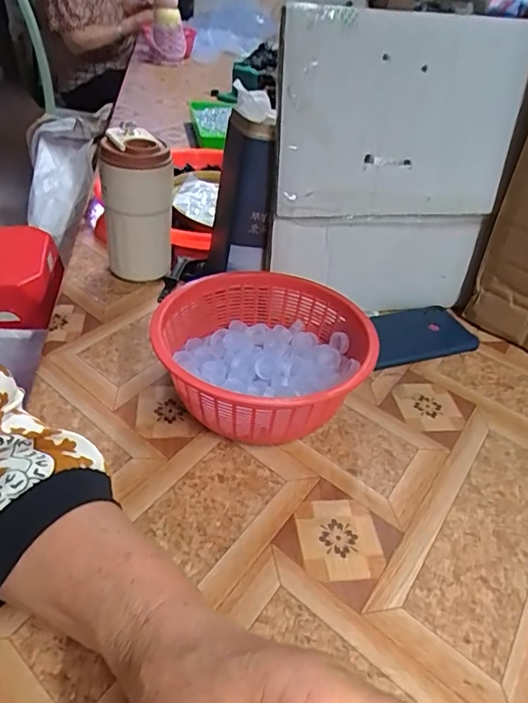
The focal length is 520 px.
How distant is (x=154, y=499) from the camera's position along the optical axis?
15.17 inches

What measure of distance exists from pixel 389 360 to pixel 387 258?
0.374ft

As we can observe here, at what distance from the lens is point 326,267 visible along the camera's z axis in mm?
559

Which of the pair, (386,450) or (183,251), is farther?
(183,251)

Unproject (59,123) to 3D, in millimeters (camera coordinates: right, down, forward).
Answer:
(-783, -870, 1986)

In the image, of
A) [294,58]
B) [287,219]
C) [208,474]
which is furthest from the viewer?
[287,219]

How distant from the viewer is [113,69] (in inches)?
88.93

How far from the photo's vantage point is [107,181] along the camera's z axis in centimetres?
54.9

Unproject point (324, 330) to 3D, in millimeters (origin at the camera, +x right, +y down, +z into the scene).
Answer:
(58, -20, 501)

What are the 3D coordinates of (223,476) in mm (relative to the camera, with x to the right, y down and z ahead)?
(-32, 98, 407)

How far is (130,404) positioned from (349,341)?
0.666 feet

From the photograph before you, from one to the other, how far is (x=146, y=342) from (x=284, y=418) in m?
0.207

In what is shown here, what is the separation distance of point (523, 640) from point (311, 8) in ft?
1.642

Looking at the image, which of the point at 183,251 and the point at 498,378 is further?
the point at 183,251

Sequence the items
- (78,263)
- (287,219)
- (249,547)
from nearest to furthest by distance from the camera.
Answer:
(249,547) < (287,219) < (78,263)

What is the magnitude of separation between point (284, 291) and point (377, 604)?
11.24 inches

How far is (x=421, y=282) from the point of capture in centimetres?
59.3

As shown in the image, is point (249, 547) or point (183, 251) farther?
point (183, 251)

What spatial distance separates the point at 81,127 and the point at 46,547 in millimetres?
2106

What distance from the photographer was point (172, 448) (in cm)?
42.5

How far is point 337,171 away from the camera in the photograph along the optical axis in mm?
510

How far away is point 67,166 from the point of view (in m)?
2.053

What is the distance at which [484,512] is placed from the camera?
1.306ft
